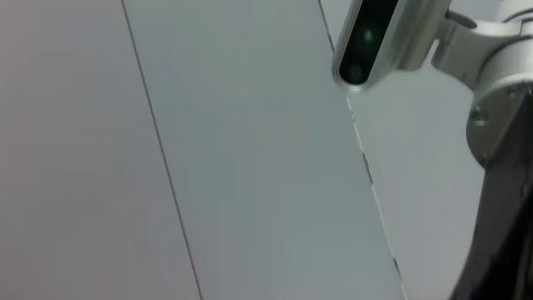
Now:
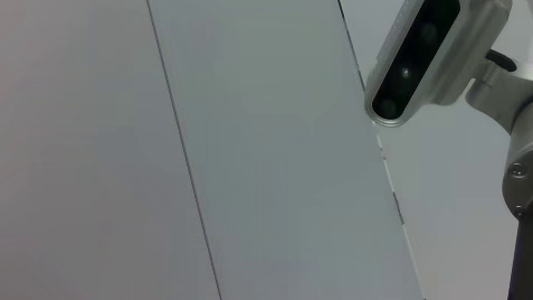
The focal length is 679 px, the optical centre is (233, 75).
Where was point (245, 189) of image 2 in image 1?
[216, 157]
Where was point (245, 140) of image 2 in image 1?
[216, 108]
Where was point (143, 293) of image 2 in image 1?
[114, 261]
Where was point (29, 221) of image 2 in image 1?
out of view
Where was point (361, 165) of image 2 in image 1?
[332, 131]
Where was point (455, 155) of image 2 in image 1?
[424, 119]
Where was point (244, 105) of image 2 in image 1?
[214, 73]
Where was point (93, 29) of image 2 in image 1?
out of view
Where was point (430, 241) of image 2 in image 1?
[400, 204]
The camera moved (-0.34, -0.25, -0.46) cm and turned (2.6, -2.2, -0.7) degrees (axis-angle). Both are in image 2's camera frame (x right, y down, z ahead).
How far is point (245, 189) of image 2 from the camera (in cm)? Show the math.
Same point in image 1: (216, 157)
Lens distortion: small
Without the rotation = (216, 157) rotated by (-2.6, 2.2, 0.7) degrees = (241, 188)
Disparity in x = 241 - 245 = -4 px, too small to triangulate
Estimated depth ≈ 65.1 cm
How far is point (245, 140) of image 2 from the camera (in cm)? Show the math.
Same point in image 1: (216, 108)
Lens distortion: small
Without the rotation = (216, 108) rotated by (-2.6, 2.2, 0.7) degrees = (241, 139)
Disparity in x = 241 - 245 = -4 px, too small to triangulate
Estimated depth ≈ 67.4 cm
